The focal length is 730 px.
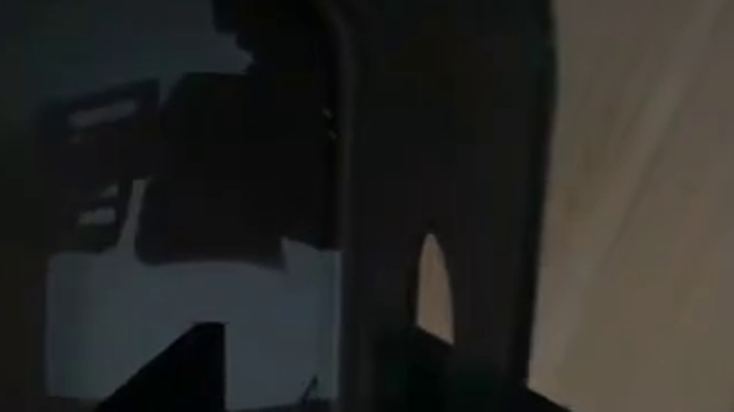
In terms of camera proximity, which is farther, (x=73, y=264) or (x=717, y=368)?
(x=717, y=368)

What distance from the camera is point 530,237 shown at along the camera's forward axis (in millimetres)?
141

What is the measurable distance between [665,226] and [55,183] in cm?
11.2

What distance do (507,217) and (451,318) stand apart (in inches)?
0.86

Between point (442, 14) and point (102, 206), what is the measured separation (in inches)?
2.69

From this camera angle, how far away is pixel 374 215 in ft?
0.443

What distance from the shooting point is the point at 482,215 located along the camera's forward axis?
138mm

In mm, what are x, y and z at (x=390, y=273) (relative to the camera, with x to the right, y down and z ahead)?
(4, 13, 138)

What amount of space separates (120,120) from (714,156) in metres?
0.106

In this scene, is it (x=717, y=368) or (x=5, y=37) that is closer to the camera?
(x=5, y=37)

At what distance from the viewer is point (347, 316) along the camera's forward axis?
0.458ft

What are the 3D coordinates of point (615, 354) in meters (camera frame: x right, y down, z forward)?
(0.047, 0.029, 0.150)

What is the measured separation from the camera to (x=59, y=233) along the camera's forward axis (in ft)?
0.422

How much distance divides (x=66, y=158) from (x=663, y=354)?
4.71 inches

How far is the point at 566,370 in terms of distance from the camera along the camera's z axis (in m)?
0.150

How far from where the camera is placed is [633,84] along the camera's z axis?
0.443 ft

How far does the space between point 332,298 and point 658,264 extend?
0.061 metres

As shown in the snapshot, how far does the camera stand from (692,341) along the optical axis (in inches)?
5.95

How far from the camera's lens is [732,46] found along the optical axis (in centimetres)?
13.5

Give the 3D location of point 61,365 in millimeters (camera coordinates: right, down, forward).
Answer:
(-60, 32, 136)

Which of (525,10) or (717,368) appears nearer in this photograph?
(525,10)
